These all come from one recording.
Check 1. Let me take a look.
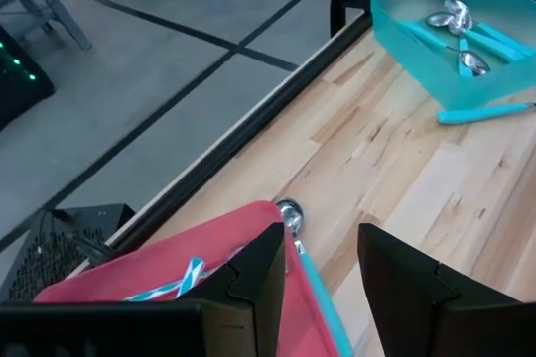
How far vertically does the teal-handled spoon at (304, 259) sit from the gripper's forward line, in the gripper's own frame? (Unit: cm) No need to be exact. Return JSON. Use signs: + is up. {"up_cm": -14}
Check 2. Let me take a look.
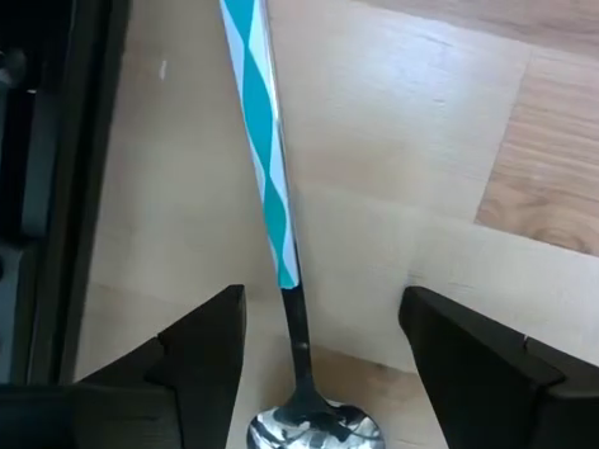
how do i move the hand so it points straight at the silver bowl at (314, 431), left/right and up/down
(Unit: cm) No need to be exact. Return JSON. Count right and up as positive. {"right_cm": 0, "up_cm": -3}
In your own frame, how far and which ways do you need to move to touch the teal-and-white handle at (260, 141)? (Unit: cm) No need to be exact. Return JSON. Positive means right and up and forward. {"right_cm": -2, "up_cm": 4, "forward_cm": 0}
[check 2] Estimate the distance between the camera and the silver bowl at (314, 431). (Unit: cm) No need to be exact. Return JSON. {"value_cm": 11}
